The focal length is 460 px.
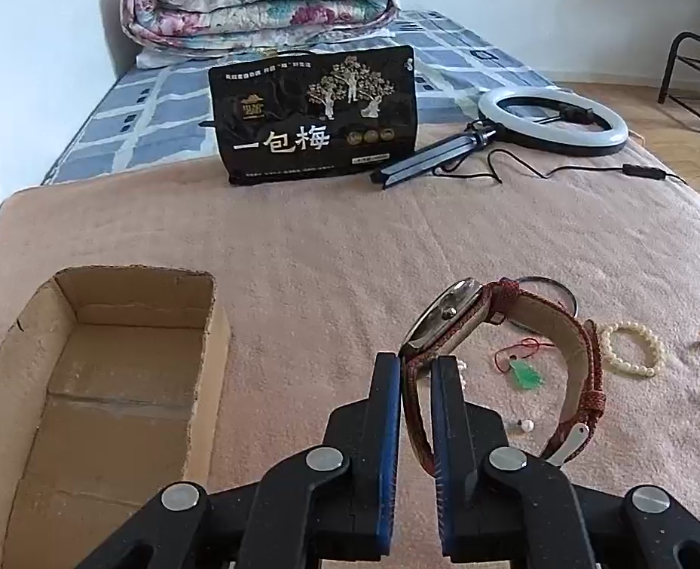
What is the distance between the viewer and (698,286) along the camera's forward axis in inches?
15.16

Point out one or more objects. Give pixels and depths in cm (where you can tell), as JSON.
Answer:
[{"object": "open cardboard box", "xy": [110, 377], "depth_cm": 33.6}, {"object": "red strap", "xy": [570, 333], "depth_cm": 12.1}, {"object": "black snack bag", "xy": [321, 113], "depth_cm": 50.8}, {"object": "dark bangle", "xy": [541, 286]}, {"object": "white bead bracelet", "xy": [629, 349]}]

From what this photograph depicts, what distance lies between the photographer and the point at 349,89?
493 millimetres

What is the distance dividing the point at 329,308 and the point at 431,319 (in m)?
0.275

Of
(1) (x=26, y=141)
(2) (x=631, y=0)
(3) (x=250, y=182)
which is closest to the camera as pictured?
(3) (x=250, y=182)

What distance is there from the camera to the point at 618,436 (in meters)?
0.284

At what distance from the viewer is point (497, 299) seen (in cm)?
12.6

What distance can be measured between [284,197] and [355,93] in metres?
0.145

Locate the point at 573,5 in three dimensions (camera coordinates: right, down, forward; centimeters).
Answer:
(91.6, -117.6, 153.6)

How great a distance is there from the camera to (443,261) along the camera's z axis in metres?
0.437

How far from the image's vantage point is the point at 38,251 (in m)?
0.469

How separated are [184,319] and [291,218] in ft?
0.588

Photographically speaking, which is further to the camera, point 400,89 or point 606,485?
point 400,89

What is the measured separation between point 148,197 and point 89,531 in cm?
40.3

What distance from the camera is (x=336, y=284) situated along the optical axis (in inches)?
16.51

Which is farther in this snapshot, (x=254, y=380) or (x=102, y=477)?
(x=254, y=380)

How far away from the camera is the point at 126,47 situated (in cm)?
107.2

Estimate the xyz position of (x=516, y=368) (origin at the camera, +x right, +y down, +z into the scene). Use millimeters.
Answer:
(127, 66, 339)
